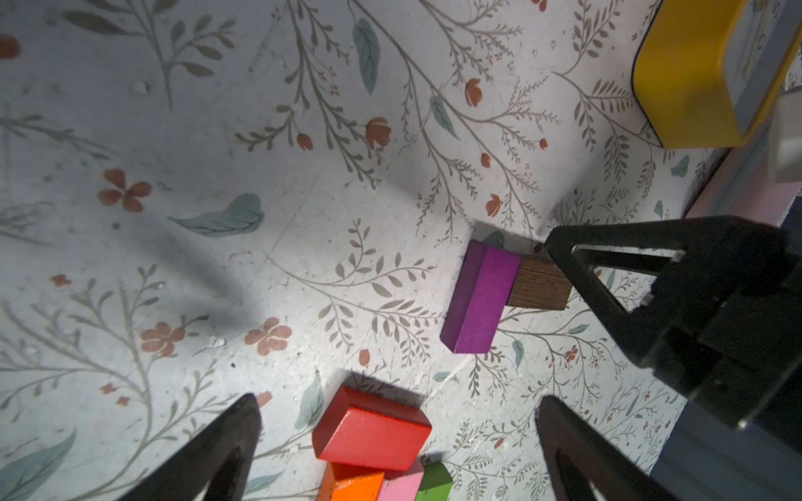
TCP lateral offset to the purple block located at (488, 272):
Right: 5 centimetres.
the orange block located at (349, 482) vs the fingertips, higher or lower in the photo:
Lower.
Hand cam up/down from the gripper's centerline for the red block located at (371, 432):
Down.
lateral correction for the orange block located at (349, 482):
Left.
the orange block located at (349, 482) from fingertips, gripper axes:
Left: 3 centimetres, down: 8 centimetres and forward: 2 centimetres.
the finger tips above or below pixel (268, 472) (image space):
Above.
